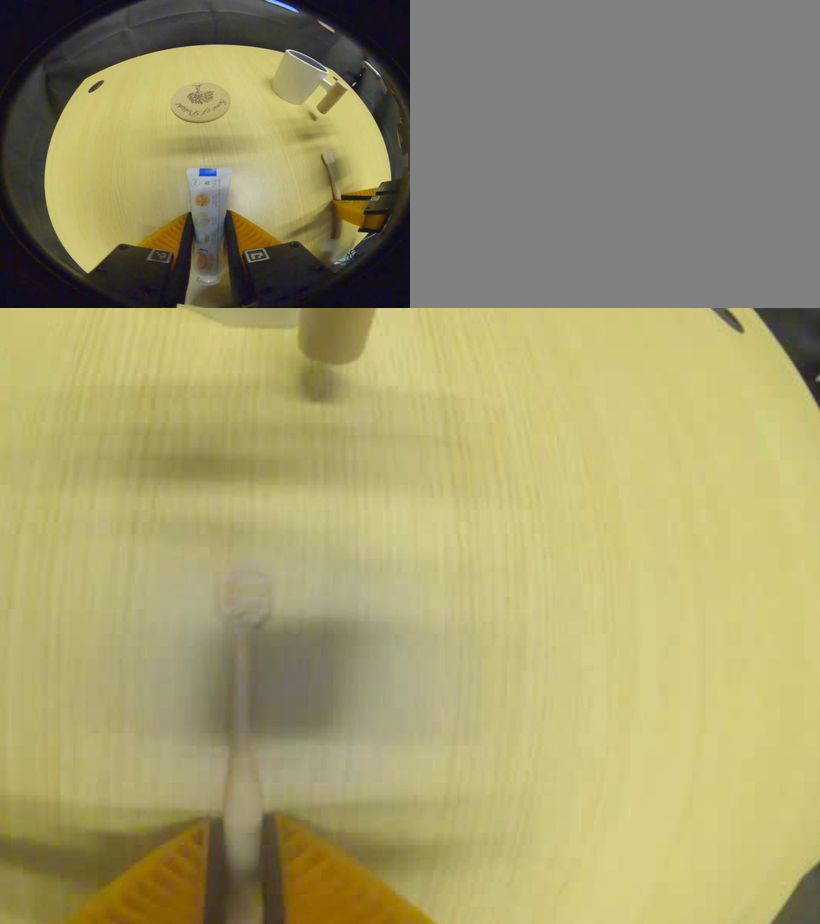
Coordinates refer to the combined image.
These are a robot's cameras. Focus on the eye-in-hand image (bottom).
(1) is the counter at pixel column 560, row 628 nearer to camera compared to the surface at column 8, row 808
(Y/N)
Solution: N
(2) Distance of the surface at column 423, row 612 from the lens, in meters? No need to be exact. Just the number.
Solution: 0.16
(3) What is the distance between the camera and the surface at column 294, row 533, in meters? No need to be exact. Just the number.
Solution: 0.15
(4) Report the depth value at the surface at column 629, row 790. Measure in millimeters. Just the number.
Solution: 189
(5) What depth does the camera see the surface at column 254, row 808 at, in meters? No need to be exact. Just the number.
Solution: 0.13
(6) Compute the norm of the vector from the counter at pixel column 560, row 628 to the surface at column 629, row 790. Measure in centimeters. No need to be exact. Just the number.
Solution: 9
